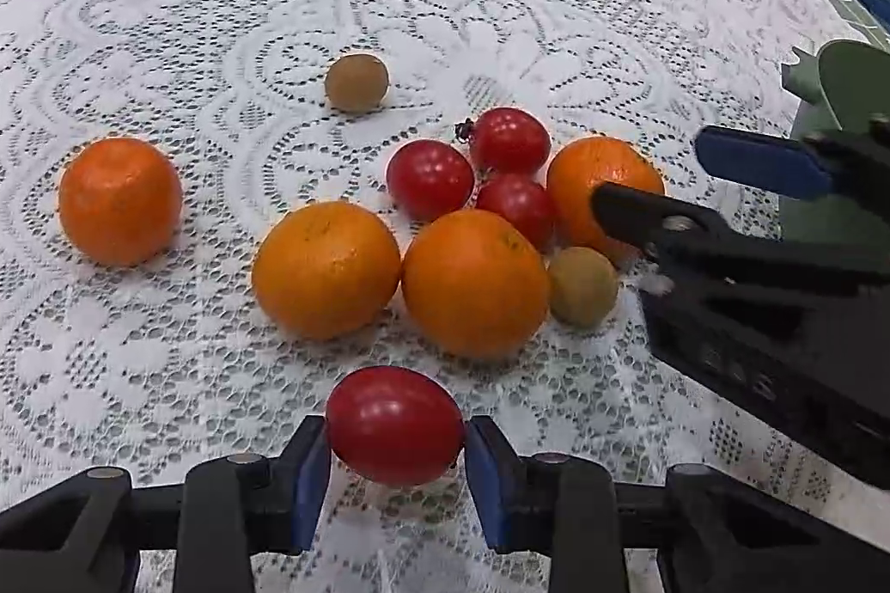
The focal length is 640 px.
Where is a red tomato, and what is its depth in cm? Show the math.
Location: (396, 426)
Edges: (372, 481), (414, 372)
Apparent size = √((414 − 372)² + (481 − 372)²) = 117 px
Actual size ≈ 2.7 cm
Distance from the camera = focal length × actual size ÷ apparent size = 640 × 2.7 ÷ 117 = 14.8 cm
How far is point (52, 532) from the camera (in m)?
0.076
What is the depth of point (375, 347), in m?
0.210
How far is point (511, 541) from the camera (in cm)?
10.3
